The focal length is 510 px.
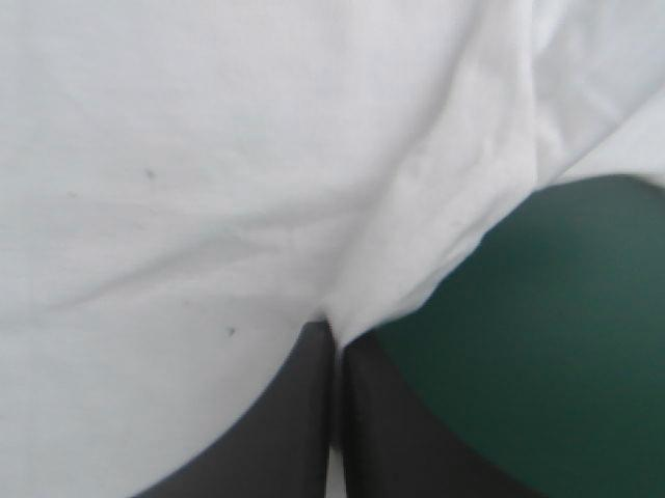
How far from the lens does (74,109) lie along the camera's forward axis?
0.464 ft

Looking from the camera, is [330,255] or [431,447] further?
[330,255]

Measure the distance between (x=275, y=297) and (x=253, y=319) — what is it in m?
0.011

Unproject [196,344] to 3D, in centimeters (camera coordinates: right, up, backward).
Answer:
(-4.3, -3.9, -16.5)

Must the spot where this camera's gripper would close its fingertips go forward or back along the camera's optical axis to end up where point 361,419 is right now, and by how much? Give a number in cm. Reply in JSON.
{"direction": "back", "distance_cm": 4.3}

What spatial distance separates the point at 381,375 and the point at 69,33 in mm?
115

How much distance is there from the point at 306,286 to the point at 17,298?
8.9cm

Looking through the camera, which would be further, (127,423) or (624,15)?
(127,423)

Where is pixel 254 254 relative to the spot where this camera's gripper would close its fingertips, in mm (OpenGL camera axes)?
(-24, 23, -29)

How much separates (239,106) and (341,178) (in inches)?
1.30

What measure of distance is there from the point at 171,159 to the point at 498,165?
3.42 inches

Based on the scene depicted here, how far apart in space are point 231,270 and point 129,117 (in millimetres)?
51

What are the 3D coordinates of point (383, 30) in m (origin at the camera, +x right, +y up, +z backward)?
(0.013, 0.048, -0.127)

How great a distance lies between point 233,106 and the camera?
0.445ft

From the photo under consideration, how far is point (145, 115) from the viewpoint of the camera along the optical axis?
139 millimetres

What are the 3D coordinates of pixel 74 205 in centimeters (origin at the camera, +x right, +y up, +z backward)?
(-7.5, 0.6, -15.0)

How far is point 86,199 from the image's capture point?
150 millimetres

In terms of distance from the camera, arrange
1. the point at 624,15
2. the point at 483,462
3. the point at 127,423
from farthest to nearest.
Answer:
the point at 127,423 > the point at 624,15 > the point at 483,462

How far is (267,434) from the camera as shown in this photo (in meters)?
0.074

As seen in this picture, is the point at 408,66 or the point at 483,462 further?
the point at 408,66

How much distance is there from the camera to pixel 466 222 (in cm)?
13.4

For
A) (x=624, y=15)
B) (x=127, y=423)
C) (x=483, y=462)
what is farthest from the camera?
(x=127, y=423)

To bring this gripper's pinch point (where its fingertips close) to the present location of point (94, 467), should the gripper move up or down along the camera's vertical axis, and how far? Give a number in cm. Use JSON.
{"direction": "down", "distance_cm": 5.4}

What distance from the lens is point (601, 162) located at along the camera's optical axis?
5.27 inches

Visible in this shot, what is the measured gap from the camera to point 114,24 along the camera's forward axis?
0.132m

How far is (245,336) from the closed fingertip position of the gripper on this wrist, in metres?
0.049

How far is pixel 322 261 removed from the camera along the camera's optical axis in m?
0.150
